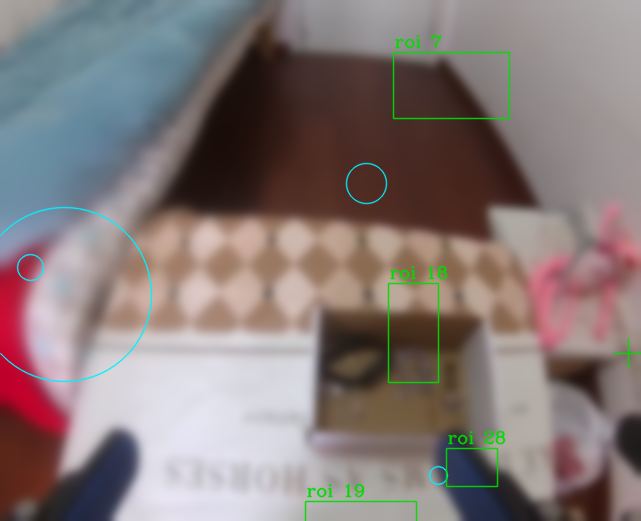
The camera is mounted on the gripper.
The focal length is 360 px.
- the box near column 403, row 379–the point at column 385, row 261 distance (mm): 162
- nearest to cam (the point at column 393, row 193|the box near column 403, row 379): box near column 403, row 379
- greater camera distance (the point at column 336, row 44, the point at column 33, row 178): point at column 336, row 44
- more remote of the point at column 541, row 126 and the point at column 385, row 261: point at column 541, row 126
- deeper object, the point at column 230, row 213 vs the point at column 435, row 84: point at column 435, row 84
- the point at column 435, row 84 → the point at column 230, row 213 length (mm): 1532
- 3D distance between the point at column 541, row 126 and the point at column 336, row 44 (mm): 1457
